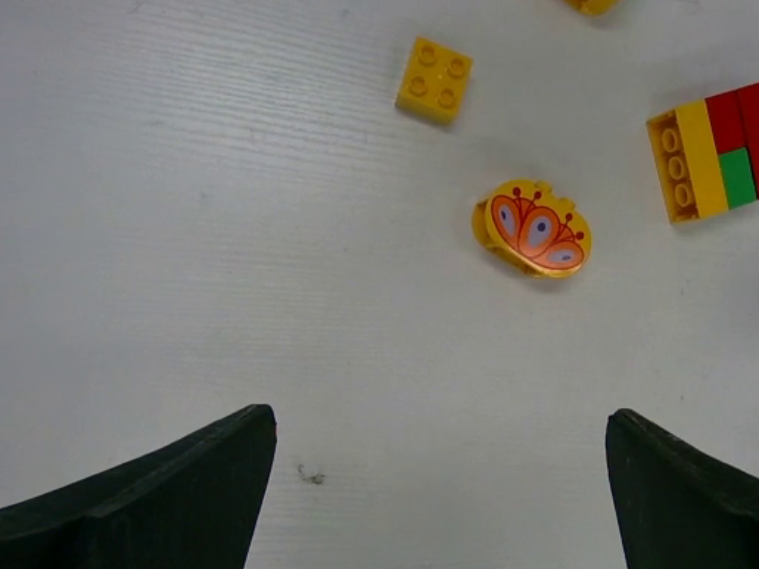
1. If the small yellow brick seen at [435, 83] tows the long yellow plastic brick seen at [690, 115] behind it, which way is the pair heading in the image, right or left?
left
2. If the small yellow brick seen at [435, 83] slid steadily rightward across the picture while the long yellow plastic brick seen at [690, 115] stayed put, would their side-to-side gap shrink at first?
yes
